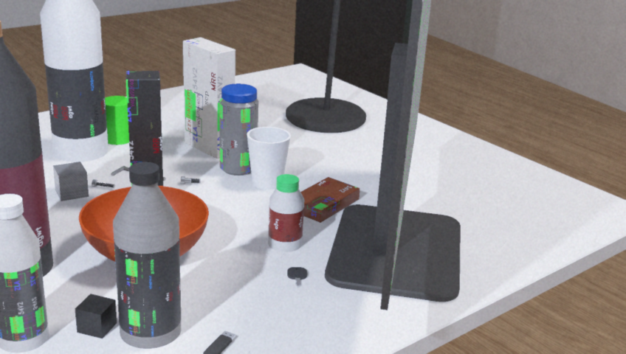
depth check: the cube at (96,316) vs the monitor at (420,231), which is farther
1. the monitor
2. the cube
1. the monitor
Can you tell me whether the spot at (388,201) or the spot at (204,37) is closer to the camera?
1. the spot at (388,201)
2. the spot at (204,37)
1. the spot at (388,201)
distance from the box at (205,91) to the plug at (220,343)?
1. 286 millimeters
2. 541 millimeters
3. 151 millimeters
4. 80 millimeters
2. 541 millimeters
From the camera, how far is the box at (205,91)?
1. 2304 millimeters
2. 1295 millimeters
2. 1295 millimeters
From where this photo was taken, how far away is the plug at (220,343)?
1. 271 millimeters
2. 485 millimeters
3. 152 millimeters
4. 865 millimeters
4. 865 millimeters
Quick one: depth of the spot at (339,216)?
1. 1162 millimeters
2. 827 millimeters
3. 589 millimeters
1. 1162 millimeters
